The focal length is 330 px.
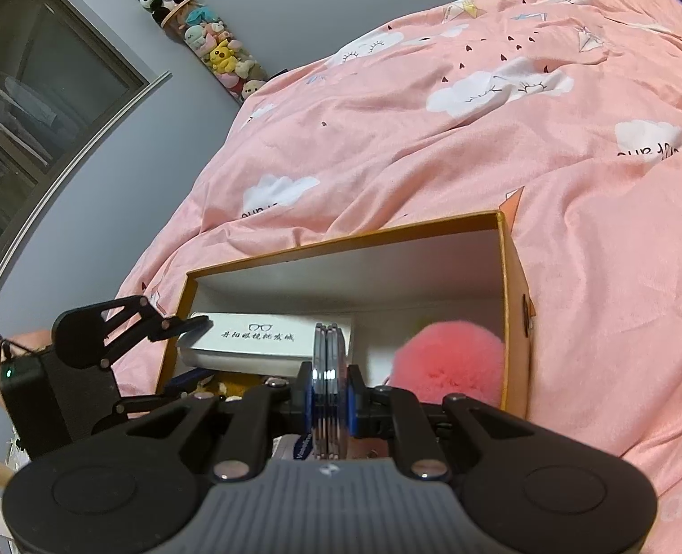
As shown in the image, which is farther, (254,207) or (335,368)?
(254,207)

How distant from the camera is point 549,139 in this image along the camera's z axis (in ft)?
0.94

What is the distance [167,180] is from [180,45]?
92.1cm

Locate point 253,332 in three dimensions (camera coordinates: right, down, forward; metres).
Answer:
(-0.075, 0.048, 0.279)

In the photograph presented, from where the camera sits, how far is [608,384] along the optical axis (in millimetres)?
142

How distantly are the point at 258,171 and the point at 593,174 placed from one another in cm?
44.5

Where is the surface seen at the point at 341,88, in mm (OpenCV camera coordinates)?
(3, -325, 516)

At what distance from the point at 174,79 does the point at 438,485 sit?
6.716 ft

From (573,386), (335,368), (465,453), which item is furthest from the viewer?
(573,386)

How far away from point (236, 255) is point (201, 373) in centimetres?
21.8

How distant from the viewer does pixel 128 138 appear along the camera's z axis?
1279 millimetres

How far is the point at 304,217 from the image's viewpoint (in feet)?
1.38

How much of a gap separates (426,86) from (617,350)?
443 millimetres

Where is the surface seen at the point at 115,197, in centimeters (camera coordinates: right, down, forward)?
(-100.2, -37.0, 123.5)

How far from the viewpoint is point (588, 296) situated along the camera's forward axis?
0.18 meters

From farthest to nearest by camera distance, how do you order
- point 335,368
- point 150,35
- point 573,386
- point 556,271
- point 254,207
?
point 150,35 > point 254,207 > point 556,271 > point 573,386 > point 335,368

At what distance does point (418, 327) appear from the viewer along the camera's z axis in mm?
271

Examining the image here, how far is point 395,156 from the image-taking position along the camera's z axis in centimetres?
37.6

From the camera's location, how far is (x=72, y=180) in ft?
3.49

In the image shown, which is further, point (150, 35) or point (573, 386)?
point (150, 35)

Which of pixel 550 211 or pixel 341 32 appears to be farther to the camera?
pixel 341 32

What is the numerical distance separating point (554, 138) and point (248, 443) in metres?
0.38

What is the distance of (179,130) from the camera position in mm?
1504
